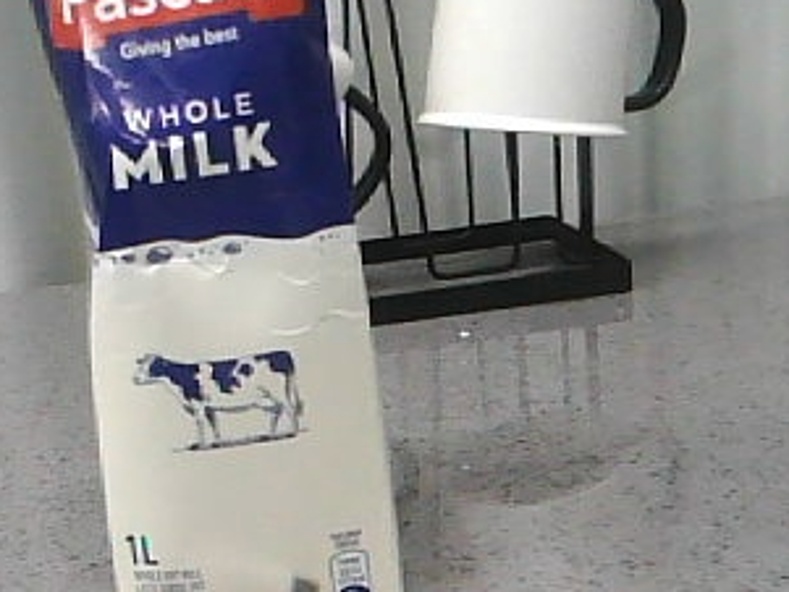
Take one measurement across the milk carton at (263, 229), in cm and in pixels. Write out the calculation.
Actual size ≈ 6.0 cm
Edges: (96, 249), (356, 218)
Size in pixels = √((356 − 96)² + (249 − 218)²) = 262 px
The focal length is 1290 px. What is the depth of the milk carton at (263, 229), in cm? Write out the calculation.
Distance from the camera = focal length × actual size ÷ size in pixels = 1290 × 6.0 ÷ 262 = 29.5 cm
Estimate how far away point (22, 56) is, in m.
0.739
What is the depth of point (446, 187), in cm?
75.2
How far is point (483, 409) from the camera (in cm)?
49.1
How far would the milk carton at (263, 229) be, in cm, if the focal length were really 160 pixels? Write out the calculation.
Distance from the camera = focal length × actual size ÷ size in pixels = 160 × 6.0 ÷ 262 = 3.7 cm
